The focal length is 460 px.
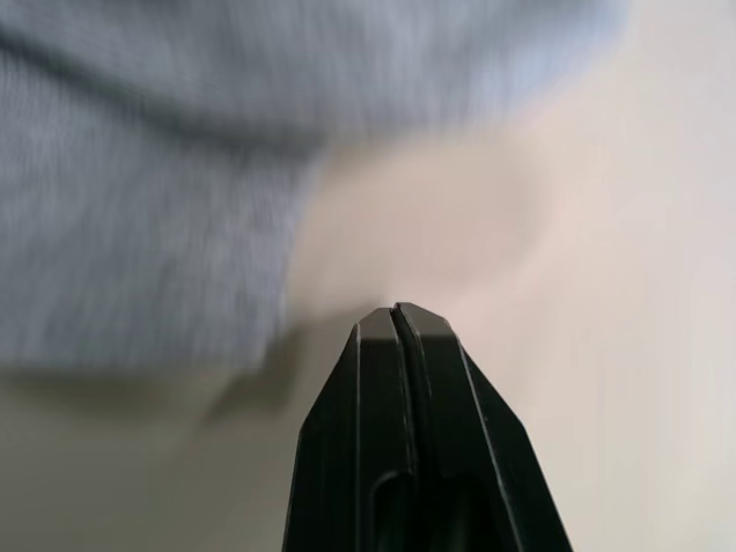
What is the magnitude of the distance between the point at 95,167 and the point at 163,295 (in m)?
0.027

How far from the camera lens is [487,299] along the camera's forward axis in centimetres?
11.4

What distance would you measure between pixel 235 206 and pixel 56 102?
0.036m

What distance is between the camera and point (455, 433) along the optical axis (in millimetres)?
61

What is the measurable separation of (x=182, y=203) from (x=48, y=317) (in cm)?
2.9

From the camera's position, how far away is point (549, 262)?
120 millimetres

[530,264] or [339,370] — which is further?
[530,264]

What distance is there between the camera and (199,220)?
8.5 cm

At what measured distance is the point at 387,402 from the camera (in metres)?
0.065

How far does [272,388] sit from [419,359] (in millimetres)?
36

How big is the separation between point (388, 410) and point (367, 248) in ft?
0.146

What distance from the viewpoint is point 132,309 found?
0.259 ft

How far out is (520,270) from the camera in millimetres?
118

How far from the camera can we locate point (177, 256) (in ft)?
0.269

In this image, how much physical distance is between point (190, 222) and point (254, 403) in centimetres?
3.7

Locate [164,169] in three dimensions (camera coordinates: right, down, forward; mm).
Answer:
(-38, -20, 84)

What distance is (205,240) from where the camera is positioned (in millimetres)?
84

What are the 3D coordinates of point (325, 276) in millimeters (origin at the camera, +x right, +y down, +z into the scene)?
(-9, 0, 93)

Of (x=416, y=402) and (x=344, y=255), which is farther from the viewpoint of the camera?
(x=344, y=255)

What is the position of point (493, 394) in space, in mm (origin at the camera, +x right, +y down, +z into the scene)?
(19, 18, 68)

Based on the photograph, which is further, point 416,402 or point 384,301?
point 384,301
